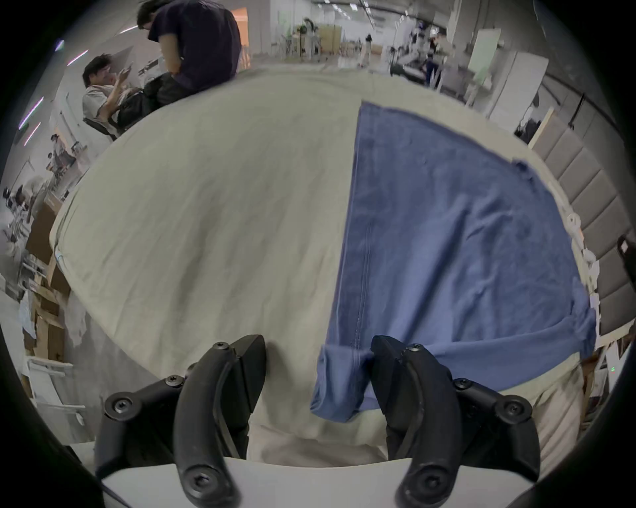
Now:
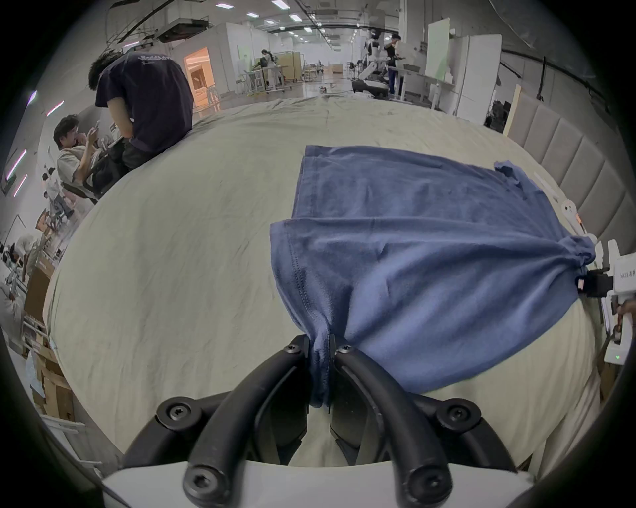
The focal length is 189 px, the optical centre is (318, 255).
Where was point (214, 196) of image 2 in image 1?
[281, 119]
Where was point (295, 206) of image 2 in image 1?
[357, 136]
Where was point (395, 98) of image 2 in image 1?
[431, 89]
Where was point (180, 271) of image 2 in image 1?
[251, 160]
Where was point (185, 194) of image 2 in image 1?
[247, 115]
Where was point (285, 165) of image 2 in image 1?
[344, 110]
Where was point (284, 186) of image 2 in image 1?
[345, 123]
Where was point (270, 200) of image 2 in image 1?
[335, 129]
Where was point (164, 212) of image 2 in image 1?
[225, 125]
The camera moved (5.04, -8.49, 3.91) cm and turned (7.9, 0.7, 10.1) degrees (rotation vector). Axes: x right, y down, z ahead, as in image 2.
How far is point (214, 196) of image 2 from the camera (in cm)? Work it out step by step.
Match in image 1: (281, 119)
Lens distortion: too large to triangulate
Depth ≈ 23.6 cm
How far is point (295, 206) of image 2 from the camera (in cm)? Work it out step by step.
Match in image 1: (357, 136)
Lens distortion: too large to triangulate
Depth ≈ 21.1 cm
